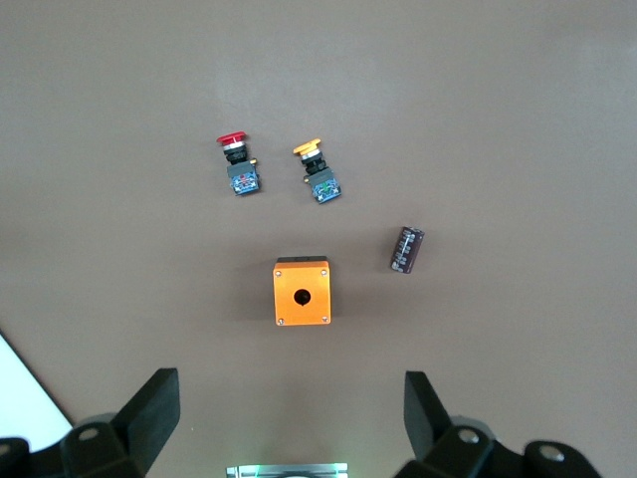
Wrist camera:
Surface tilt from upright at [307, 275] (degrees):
87
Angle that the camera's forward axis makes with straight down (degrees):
12
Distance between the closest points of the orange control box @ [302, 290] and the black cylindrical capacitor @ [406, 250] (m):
0.091
